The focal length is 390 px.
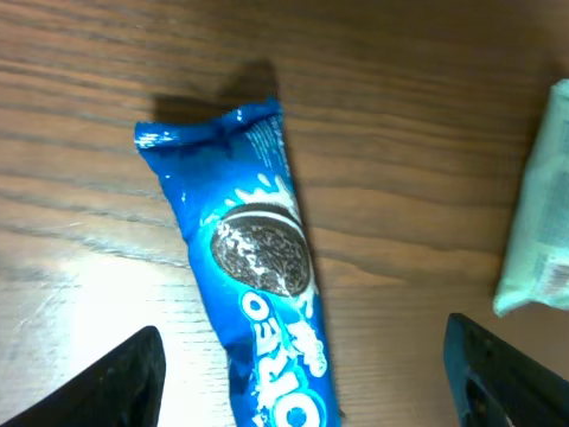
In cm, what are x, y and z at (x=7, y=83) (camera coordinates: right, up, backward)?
(-11.2, 5.2, -15.6)

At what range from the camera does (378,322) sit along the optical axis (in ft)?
0.710

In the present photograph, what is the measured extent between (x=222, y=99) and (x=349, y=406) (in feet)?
0.607

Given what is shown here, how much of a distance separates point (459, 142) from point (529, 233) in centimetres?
6.4

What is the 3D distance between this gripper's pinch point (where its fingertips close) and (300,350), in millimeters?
72

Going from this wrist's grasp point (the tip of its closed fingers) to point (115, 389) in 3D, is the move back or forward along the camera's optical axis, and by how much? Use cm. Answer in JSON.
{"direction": "back", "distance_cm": 2.2}

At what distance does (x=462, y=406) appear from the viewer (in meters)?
0.086

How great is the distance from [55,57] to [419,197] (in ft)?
0.593

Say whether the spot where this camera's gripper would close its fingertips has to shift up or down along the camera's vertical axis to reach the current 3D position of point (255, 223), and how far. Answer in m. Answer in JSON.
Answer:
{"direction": "up", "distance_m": 0.031}

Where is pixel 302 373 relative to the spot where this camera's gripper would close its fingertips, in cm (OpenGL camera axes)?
(0.6, -3.4, -7.0)

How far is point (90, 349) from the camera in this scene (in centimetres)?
18.7

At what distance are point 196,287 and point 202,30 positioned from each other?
119mm

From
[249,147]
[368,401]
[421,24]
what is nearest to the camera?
[249,147]

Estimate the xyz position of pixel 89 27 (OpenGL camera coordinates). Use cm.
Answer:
(-8.0, 7.6, -15.8)

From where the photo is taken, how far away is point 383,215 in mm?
202

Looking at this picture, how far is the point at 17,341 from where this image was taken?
0.588 ft

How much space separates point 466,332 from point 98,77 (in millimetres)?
165

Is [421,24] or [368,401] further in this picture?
[368,401]

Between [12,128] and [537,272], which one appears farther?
[537,272]

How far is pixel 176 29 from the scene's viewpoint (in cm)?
16.4

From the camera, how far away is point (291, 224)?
154 mm

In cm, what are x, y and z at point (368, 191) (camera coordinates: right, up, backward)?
(4.3, 1.1, -19.8)

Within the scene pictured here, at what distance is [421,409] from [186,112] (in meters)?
0.221

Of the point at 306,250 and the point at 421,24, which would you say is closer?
the point at 306,250

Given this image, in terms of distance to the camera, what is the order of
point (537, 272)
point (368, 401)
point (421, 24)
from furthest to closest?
1. point (368, 401)
2. point (537, 272)
3. point (421, 24)

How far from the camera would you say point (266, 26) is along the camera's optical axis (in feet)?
0.560

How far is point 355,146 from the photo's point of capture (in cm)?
19.1
